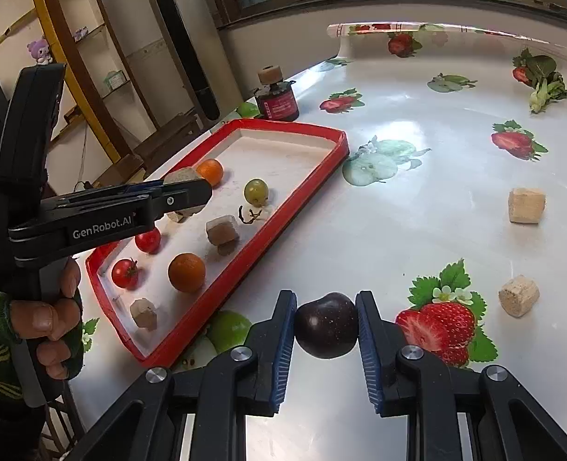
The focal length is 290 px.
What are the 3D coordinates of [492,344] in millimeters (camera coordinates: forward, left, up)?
(140, -133, -77)

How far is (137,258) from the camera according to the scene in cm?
31.2

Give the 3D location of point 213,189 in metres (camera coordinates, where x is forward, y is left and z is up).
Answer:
(0.349, 0.088, 0.050)

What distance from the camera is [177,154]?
416mm

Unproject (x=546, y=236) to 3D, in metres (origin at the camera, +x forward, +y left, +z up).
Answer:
(0.164, -0.218, -0.006)

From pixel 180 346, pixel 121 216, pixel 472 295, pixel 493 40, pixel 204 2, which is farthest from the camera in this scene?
pixel 204 2

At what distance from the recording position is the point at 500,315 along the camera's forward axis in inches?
5.85

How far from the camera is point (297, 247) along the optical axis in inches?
9.83

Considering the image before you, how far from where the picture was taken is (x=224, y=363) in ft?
0.24

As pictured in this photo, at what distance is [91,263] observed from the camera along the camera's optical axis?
302 mm

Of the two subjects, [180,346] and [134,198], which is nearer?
[134,198]

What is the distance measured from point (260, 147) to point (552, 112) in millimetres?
449

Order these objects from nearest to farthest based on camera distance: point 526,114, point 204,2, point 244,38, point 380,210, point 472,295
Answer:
point 472,295
point 380,210
point 526,114
point 204,2
point 244,38

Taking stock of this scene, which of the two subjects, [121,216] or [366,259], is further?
[366,259]

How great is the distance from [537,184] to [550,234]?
67 millimetres

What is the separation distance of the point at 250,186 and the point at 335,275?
5.11 inches

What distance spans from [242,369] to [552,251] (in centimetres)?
24.3

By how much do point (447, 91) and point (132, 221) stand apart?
453 mm

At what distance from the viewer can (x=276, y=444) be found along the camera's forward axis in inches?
5.79

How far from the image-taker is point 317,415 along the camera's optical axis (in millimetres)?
154

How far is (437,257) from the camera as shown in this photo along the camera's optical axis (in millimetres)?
196

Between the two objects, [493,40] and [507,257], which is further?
[493,40]

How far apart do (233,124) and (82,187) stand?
6.358 feet
